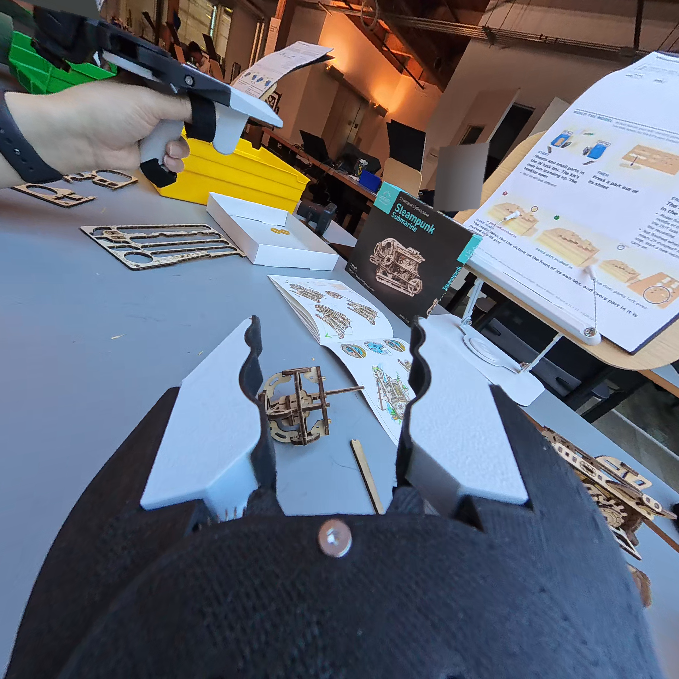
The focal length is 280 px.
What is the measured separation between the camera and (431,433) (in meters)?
0.074

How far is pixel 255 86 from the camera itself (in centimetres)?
100.5

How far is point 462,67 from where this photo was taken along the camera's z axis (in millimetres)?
4293

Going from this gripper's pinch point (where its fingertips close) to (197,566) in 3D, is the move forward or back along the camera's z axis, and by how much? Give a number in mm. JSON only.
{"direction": "back", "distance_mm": 106}

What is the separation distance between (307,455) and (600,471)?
0.234 m

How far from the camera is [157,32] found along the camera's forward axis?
184.01 inches

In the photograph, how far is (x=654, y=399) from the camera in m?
3.960

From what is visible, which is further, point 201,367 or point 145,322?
point 145,322

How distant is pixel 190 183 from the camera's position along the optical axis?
1.587ft

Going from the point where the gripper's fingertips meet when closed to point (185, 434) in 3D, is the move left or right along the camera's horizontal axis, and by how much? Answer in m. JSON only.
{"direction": "left", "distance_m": 0.038}

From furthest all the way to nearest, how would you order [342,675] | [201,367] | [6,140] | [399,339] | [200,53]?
[200,53] → [399,339] → [6,140] → [201,367] → [342,675]

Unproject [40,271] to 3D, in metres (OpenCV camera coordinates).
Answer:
(-0.257, -0.059, 0.245)

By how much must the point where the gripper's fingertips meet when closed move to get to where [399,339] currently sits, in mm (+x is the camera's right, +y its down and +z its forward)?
(90, 13, 263)

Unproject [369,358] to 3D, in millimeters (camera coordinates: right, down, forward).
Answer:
(35, 23, 337)

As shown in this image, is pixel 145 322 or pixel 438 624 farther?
pixel 145 322

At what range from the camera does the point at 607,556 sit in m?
0.051

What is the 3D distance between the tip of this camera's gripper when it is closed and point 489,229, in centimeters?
41.5

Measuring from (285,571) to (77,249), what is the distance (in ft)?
1.224

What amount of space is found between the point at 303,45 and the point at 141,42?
3.999 ft

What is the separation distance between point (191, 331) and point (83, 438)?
0.396ft

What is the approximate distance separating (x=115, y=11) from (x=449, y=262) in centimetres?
776.4

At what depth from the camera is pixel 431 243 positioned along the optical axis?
0.439m

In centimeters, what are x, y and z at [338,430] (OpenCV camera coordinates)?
(0.0, 7.9, 24.9)

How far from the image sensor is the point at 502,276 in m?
0.413

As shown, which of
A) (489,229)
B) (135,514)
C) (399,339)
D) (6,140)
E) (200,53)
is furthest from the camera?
(200,53)

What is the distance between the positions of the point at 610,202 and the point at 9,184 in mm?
663

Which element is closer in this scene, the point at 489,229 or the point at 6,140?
the point at 6,140
